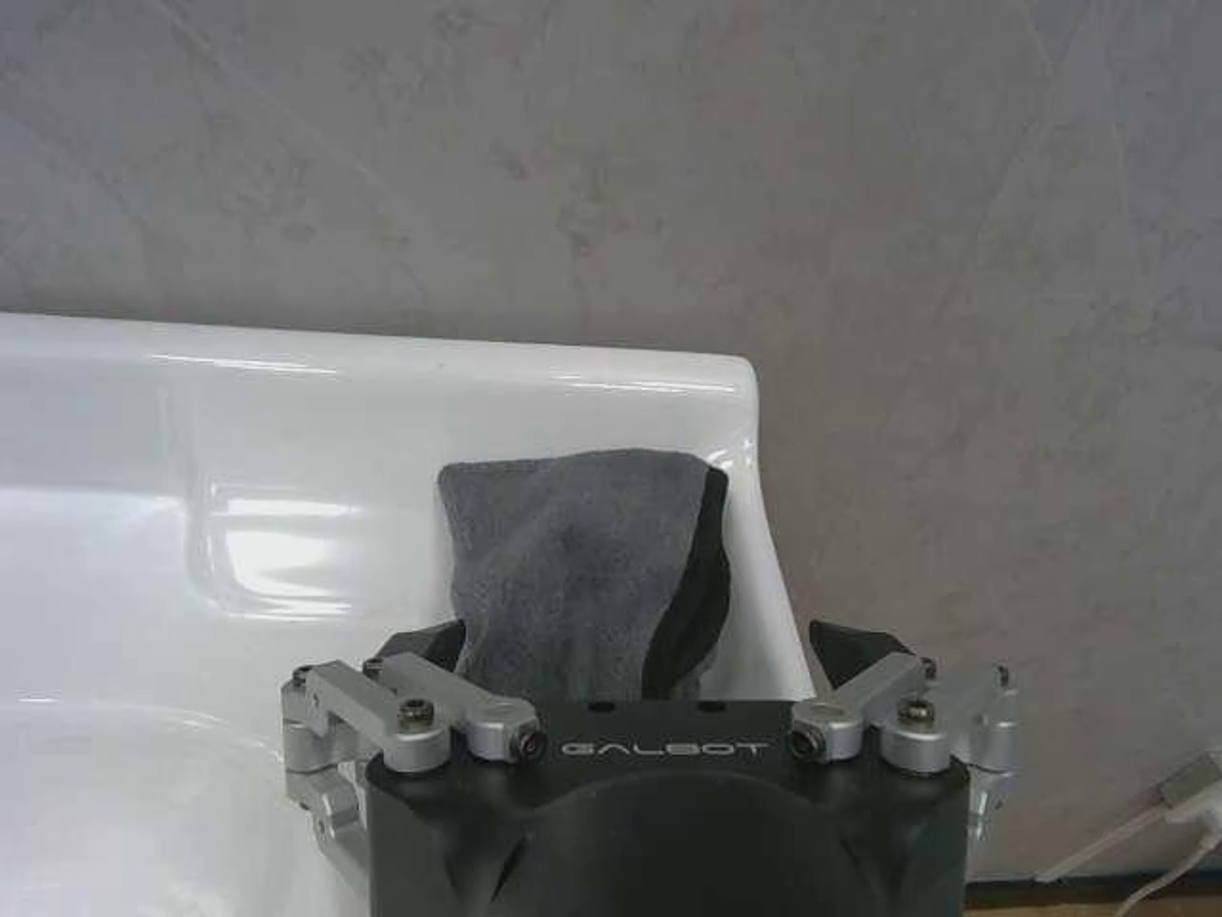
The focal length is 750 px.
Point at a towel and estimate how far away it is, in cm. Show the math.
Position in the image: (583, 568)
Opposite edges: (451, 584), (729, 570)
Span in the image = √((729 − 451)² + (584 − 570)²) = 278 px
True span ≈ 8.6 cm
Distance = focal length × true span ÷ span in the image = 750 × 8.6 ÷ 278 = 23.2 cm
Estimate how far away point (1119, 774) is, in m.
0.697
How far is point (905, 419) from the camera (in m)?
0.356
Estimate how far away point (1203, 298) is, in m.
0.318
